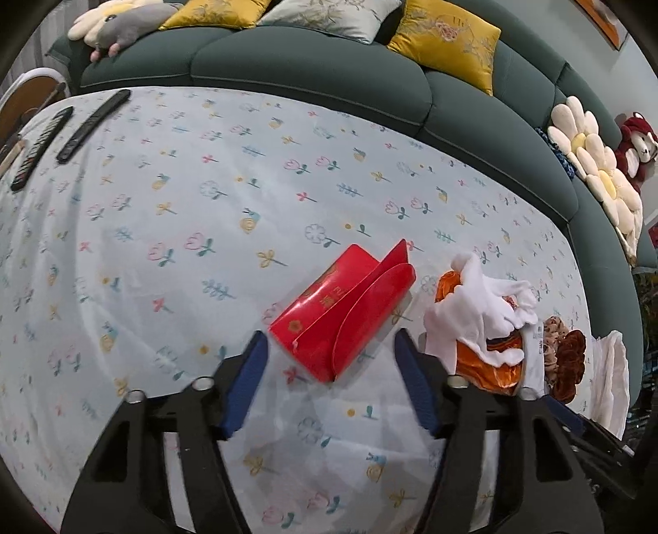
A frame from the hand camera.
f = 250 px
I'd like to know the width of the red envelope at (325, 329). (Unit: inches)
About 1.9 in
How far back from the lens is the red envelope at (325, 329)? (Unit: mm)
About 120 mm
